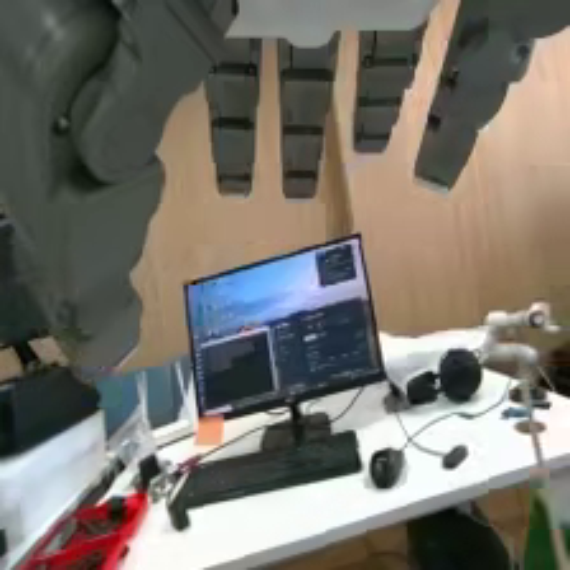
How long does the monitor @ x=298, y=326 measure from end to end, in millimetres? Roughly is fine. Tell me briefly.
Around 530 millimetres, longest side.

From this vantage point, how far off is the monitor @ x=298, y=326, in millimetres? Roughly is fine. Tell me briefly.
993 millimetres.

